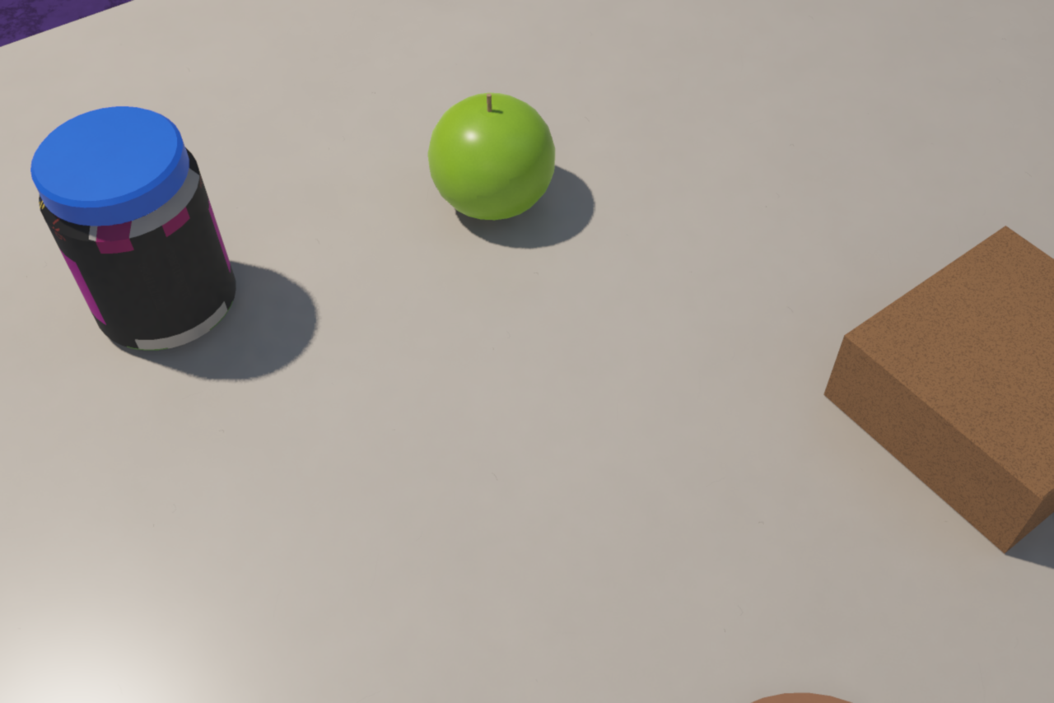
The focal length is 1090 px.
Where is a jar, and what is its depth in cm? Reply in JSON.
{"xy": [134, 226], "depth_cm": 47.8}
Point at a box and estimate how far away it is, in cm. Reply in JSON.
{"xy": [965, 384], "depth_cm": 46.9}
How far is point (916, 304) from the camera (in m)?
0.496
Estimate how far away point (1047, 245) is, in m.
0.582
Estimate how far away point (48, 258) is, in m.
0.584
